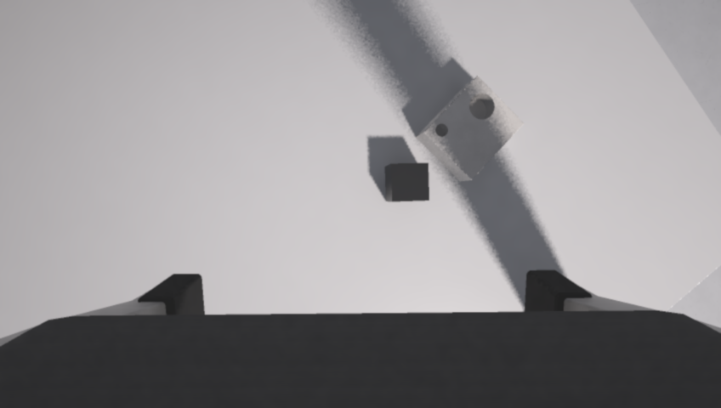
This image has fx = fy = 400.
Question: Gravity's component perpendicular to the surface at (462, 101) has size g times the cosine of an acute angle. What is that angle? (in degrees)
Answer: Approx. 0°

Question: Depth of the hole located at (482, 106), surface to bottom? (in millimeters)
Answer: Approx. 20 millimeters

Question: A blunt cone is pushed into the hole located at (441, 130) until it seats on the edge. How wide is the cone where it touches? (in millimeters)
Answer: Approx. 13 millimeters

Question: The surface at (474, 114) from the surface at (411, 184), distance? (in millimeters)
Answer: Approx. 107 millimeters

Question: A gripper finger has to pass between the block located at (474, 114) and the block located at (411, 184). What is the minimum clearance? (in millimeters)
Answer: Approx. 19 millimeters

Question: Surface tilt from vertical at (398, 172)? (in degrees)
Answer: Approx. 90°

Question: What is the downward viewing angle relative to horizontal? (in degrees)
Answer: Approx. 84°

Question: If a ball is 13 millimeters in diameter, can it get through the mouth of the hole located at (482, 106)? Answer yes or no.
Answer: Yes

